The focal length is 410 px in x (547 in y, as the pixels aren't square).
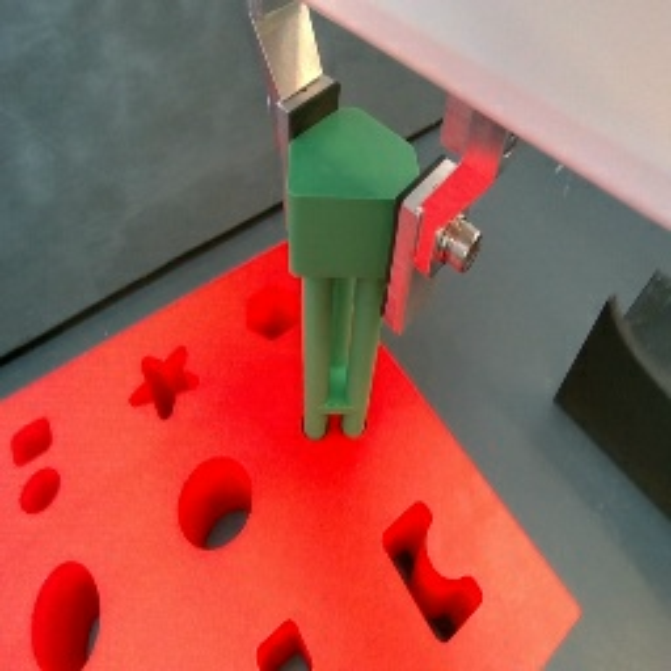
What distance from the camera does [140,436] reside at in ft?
0.689

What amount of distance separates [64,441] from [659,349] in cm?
37.5

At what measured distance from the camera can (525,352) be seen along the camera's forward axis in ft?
0.977

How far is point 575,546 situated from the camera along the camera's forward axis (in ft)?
0.748

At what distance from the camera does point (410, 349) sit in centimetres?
30.1

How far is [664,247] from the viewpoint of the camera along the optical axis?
35.4 centimetres

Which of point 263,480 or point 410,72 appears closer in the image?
point 263,480

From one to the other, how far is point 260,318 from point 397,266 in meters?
0.156

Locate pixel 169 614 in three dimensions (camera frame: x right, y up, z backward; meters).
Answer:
(-0.065, -0.085, -0.168)

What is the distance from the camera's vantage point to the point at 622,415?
23.8 cm

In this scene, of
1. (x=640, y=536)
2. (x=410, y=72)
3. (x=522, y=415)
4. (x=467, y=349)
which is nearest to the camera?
(x=640, y=536)

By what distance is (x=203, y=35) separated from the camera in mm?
346

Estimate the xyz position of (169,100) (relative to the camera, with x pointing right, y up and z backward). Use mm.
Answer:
(-131, 147, -336)

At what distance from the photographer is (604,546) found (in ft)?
0.748

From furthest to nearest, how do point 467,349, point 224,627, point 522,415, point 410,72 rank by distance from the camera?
point 410,72 → point 467,349 → point 522,415 → point 224,627

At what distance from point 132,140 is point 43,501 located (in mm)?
217

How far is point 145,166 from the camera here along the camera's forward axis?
0.331 meters

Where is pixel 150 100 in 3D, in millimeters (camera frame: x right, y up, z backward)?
(-143, 145, -330)

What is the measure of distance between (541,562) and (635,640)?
0.080 m

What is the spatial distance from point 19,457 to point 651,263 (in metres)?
0.464

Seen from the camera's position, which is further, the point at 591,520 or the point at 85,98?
the point at 85,98

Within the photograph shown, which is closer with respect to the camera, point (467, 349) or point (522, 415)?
point (522, 415)

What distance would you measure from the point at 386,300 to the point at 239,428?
0.106 meters
